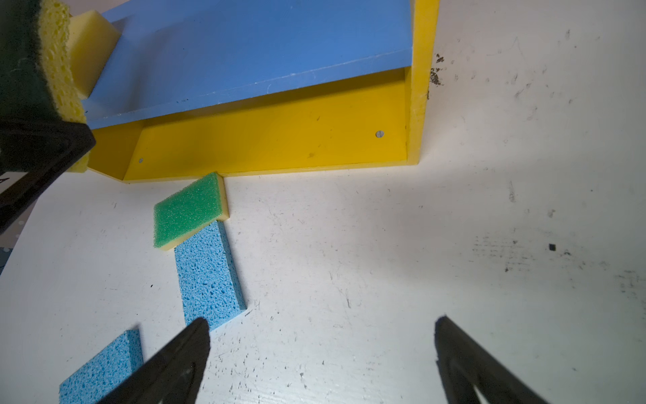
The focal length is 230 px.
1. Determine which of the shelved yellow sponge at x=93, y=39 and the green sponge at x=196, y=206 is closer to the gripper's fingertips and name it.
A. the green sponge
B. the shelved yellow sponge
A
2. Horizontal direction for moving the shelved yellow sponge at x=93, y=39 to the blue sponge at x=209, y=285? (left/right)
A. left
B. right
B
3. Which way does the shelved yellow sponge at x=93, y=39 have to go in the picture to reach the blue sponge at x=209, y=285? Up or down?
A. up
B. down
B
